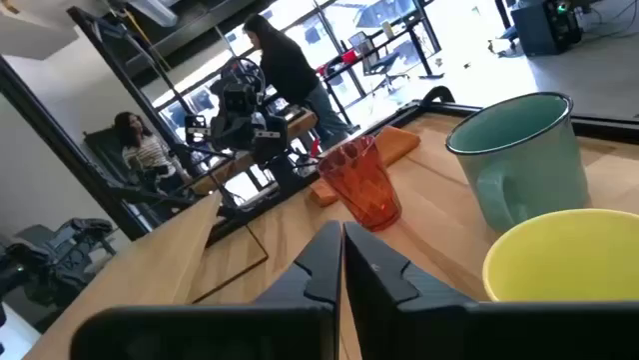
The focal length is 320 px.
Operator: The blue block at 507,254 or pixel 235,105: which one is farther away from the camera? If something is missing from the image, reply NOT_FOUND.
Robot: NOT_FOUND
